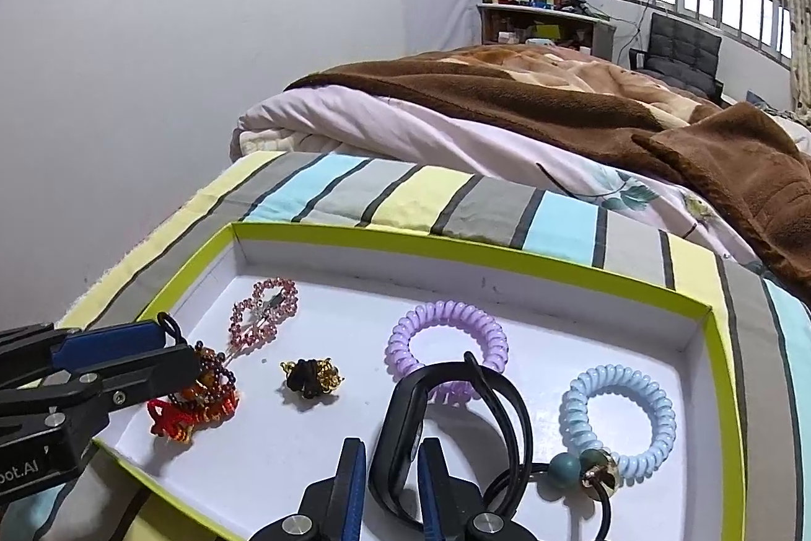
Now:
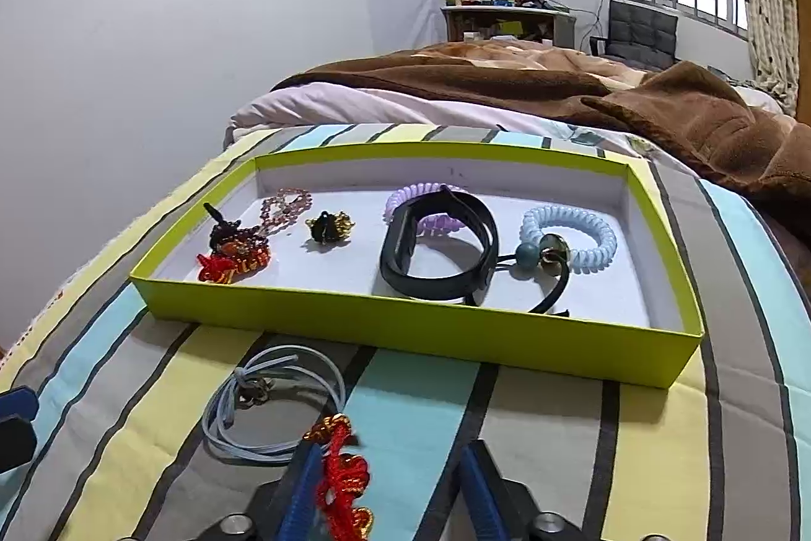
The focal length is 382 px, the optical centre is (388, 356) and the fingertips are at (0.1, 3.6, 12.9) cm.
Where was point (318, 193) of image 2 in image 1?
[308, 284]
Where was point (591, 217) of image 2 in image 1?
[653, 388]
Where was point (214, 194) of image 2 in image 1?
[182, 277]
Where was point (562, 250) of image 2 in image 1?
[609, 472]
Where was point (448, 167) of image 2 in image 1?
[479, 276]
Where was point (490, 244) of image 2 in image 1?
[520, 460]
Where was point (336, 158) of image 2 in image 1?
[333, 242]
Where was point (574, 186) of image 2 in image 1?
[636, 321]
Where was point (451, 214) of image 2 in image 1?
[473, 386]
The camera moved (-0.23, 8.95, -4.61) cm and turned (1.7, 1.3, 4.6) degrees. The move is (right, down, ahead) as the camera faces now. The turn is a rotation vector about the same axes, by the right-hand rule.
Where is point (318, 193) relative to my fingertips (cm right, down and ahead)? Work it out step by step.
Same point in image 1: (308, 284)
Lens distortion: too large to triangulate
Estimated depth ~ 25.8 cm
Right of the camera ~ -5.1 cm
Down from the camera ~ -11.9 cm
From the fingertips = (right, down, depth) - fingertips = (-5.1, -11.9, 25.8) - (0.1, 3.6, 12.9) = (-5.2, -15.5, 12.9) cm
If I closed now, would that point be between the fingertips? no
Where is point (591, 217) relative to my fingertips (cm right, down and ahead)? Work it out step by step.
Same point in image 1: (653, 388)
Lens distortion: too large to triangulate
Estimated depth ~ 18.9 cm
Right of the camera ~ 11.9 cm
Down from the camera ~ -8.1 cm
From the fingertips = (right, down, depth) - fingertips = (11.9, -8.1, 18.9) - (0.1, 3.6, 12.9) = (11.8, -11.7, 6.0) cm
If I closed now, would that point be between the fingertips? no
